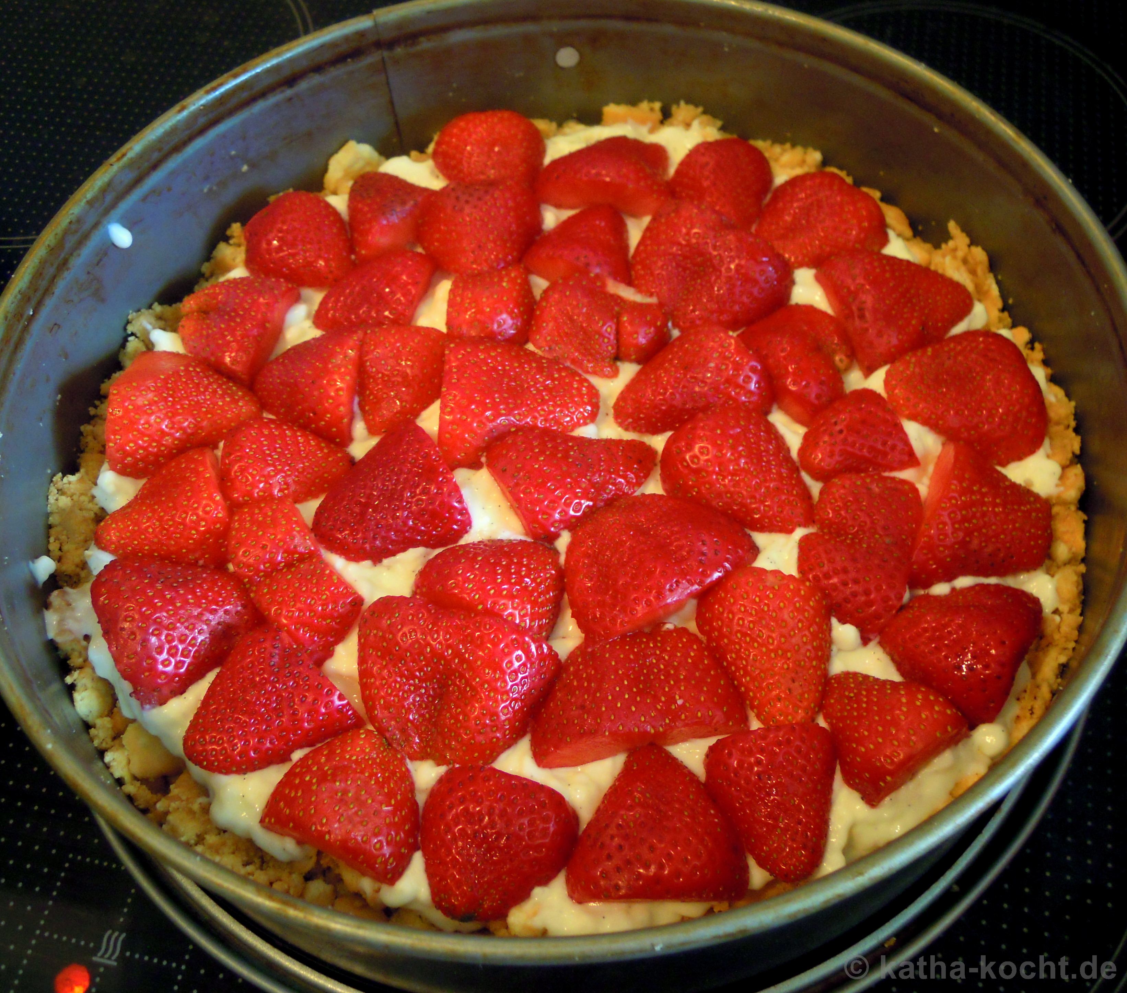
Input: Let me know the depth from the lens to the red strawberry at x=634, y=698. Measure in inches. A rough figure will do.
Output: 13 inches.
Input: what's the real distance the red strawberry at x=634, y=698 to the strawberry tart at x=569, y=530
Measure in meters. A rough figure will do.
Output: 0.05 meters.
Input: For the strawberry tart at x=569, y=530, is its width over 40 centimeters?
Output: No.
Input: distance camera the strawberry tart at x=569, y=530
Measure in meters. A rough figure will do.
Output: 0.36 meters.
